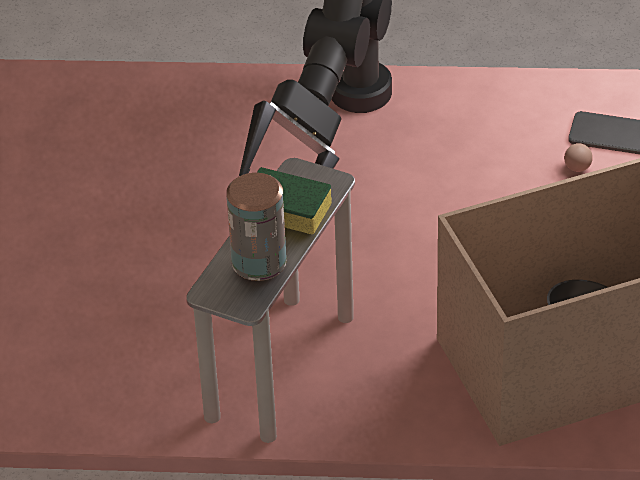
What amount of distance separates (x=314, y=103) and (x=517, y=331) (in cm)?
52.5

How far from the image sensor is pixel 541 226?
9.252ft

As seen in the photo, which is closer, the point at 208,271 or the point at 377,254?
the point at 208,271

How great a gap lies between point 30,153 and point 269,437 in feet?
2.167

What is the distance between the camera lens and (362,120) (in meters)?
3.219

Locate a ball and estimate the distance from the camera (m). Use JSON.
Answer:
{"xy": [578, 157], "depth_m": 3.097}

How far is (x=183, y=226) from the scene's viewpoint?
306.7cm

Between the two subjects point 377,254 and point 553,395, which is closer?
point 553,395

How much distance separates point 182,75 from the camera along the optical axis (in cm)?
330.6

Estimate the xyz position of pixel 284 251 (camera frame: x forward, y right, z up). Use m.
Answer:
(2.650, -0.042, -0.014)

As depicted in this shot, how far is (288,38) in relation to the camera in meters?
4.594

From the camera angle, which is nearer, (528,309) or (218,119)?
(528,309)

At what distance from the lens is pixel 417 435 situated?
277.8 centimetres

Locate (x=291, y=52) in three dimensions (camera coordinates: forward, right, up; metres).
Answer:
(4.560, -0.058, 0.385)

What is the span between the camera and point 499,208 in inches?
109.04

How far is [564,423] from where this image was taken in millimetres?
2779

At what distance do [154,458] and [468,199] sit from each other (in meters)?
0.619

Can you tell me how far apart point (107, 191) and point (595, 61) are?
5.435 feet
